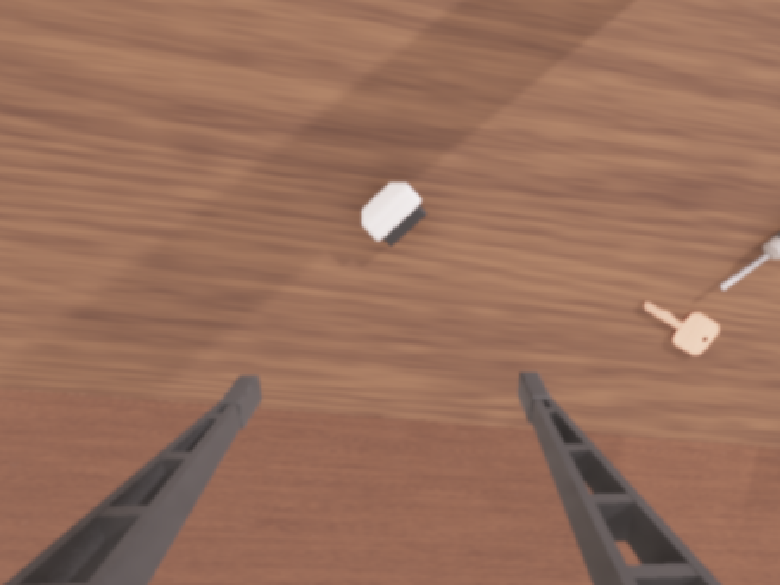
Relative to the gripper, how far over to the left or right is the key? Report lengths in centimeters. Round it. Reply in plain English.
Seen from the wrist camera, the key is offset from the fingertips by 20cm right.
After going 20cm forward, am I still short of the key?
no
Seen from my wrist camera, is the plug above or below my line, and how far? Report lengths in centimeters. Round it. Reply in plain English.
In the tool frame, the plug's up/down displacement from the approach line is 4cm up.
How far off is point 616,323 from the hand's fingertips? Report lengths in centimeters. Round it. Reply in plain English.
Distance from the fingertips to point 616,323: 20cm.
